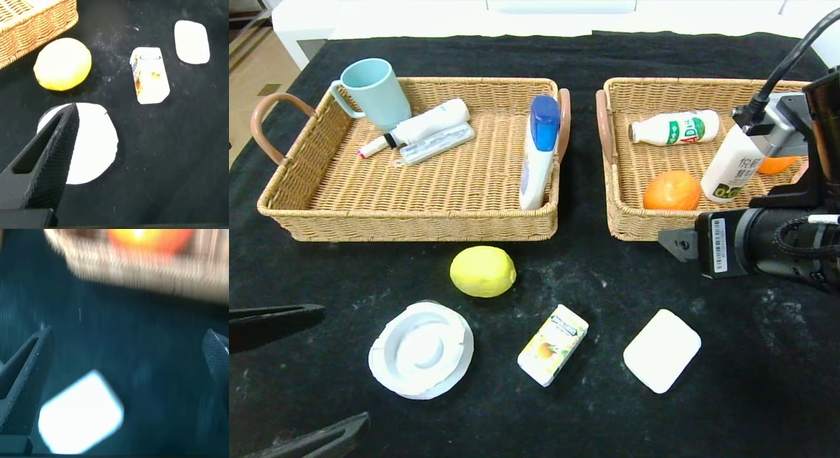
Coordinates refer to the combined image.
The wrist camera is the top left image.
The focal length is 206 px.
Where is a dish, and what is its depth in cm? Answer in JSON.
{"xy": [94, 143], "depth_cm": 26.5}
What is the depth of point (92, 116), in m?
0.274
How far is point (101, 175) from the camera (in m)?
0.276
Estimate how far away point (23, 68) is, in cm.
30.2
